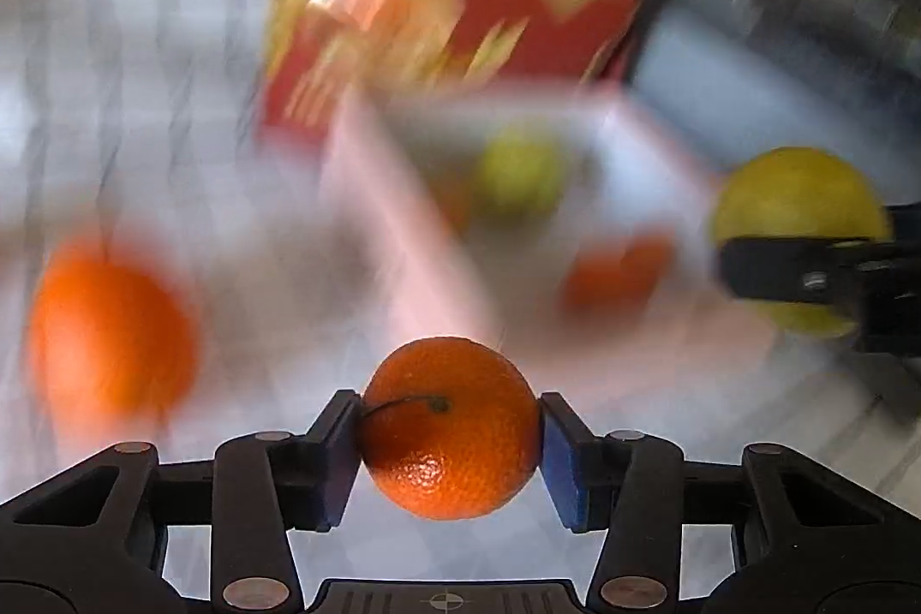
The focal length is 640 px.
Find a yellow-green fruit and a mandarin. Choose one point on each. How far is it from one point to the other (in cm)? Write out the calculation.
Yellow-green fruit: at (792, 192), depth ≈ 15.8 cm
Mandarin: at (449, 435), depth ≈ 12.7 cm
Offset across the image ≈ 10.9 cm
Depth offset = 15.8 - 12.7 = 3.1 cm
Distance = √(offset across the image² + depth offset²) = √(10.9² + 3.1²) = 11.3 cm
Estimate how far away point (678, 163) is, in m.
0.383
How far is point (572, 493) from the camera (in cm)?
10.4
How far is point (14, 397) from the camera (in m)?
0.227
